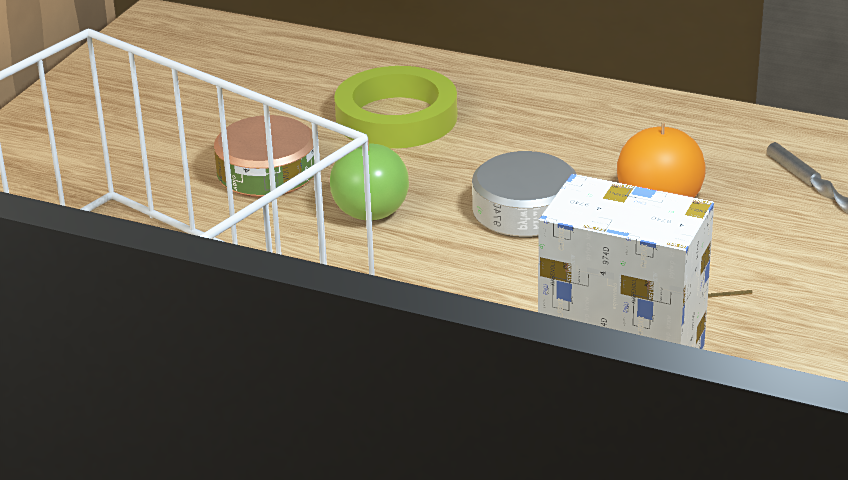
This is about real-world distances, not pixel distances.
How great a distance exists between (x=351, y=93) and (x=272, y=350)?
795mm

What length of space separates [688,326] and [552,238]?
0.107 meters

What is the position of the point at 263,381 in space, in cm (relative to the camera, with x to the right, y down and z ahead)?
(-7.5, 6.6, 85.7)

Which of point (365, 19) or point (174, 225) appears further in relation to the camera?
point (365, 19)

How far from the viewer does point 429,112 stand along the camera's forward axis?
1585 millimetres

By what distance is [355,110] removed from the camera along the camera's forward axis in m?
1.592

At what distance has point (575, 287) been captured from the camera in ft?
3.936

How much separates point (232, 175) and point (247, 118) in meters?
0.070

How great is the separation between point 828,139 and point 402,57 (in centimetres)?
40.5

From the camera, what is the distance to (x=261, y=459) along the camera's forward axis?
885 millimetres

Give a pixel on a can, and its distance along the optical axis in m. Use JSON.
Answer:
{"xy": [517, 191], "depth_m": 1.451}

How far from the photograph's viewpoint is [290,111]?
1.324 m

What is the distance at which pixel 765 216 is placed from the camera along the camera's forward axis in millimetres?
1475

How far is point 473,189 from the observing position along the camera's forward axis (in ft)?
4.819

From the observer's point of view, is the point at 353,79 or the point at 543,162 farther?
the point at 353,79

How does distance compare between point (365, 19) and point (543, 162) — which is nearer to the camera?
point (543, 162)

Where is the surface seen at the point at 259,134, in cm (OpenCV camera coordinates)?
(-13.8, -8.8, 153.9)

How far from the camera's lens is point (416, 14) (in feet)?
11.527
